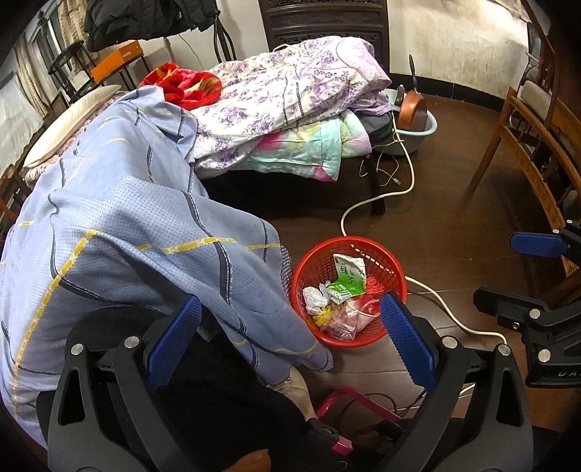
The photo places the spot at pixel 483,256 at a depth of 50.5 cm.
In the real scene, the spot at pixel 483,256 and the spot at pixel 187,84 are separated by 121.4 cm, point to point.
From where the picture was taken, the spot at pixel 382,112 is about 39.1 cm away.
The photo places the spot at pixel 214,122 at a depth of 44.6 cm.
